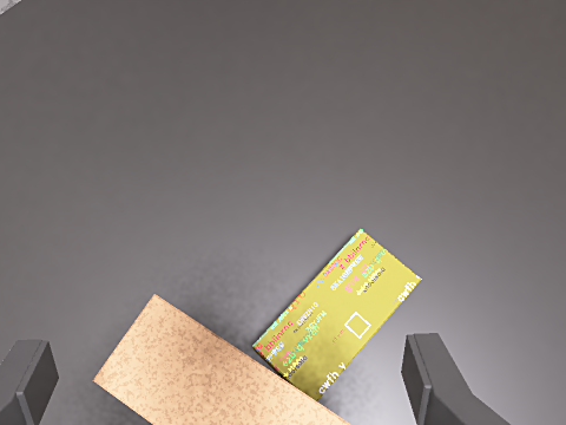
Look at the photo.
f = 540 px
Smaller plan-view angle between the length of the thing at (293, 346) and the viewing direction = 42°
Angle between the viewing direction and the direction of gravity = 20°
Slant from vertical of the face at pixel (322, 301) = 90°
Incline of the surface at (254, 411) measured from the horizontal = 0°
